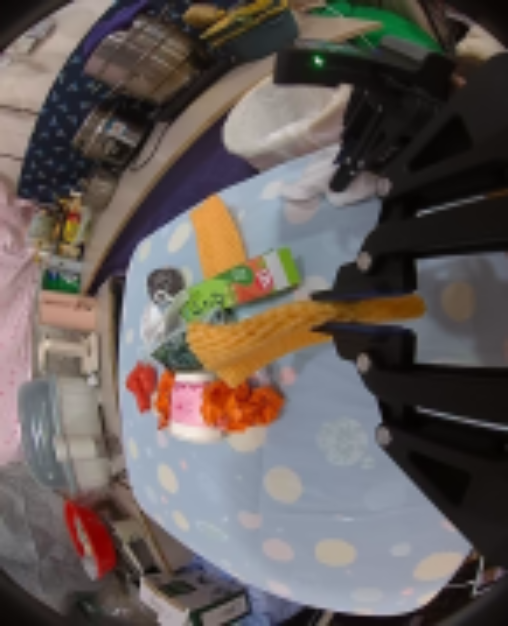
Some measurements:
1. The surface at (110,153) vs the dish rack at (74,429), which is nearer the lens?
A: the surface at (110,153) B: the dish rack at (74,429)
B
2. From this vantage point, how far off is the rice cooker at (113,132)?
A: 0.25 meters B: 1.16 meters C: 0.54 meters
C
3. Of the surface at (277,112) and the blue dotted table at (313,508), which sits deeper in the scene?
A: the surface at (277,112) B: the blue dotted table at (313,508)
A
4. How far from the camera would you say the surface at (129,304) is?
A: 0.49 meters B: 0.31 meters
A
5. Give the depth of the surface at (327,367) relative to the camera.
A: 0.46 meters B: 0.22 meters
B
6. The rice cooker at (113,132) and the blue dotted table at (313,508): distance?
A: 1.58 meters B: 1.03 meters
B
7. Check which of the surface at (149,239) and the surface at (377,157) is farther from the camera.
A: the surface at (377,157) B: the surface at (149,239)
B
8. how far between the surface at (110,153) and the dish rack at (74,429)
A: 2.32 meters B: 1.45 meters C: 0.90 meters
C
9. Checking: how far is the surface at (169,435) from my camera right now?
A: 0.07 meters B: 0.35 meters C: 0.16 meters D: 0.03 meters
B
